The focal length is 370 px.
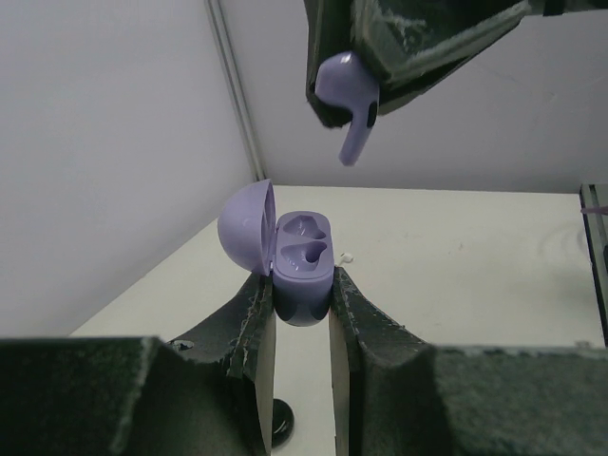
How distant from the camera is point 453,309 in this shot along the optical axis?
0.479 meters

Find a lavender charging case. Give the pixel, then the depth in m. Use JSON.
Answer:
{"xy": [299, 257], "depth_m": 0.126}

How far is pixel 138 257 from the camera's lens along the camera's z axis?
723 millimetres

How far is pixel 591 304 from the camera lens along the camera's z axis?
1.442ft

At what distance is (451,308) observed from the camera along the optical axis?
1.574ft

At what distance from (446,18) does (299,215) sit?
3.23 inches

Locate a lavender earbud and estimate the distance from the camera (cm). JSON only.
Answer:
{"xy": [347, 100], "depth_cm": 9.9}

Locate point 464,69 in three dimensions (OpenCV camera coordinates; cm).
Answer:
(29.1, -29.6, 67.4)

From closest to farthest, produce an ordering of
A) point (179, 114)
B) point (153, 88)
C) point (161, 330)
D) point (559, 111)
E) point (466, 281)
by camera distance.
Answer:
point (466, 281) < point (161, 330) < point (559, 111) < point (153, 88) < point (179, 114)

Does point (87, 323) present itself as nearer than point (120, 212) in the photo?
Yes

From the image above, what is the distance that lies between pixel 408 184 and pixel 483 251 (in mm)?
306

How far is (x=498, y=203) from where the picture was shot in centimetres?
67.6

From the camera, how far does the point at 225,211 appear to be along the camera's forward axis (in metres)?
0.122

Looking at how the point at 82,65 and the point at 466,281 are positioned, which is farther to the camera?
the point at 82,65

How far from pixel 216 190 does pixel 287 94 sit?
0.281 metres

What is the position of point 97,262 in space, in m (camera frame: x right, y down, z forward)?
(-0.365, 0.055, 0.652)

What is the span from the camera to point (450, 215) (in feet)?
2.220

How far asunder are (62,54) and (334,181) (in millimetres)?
595

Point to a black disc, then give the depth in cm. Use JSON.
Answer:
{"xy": [280, 422], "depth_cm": 37.0}

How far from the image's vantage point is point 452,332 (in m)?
0.448
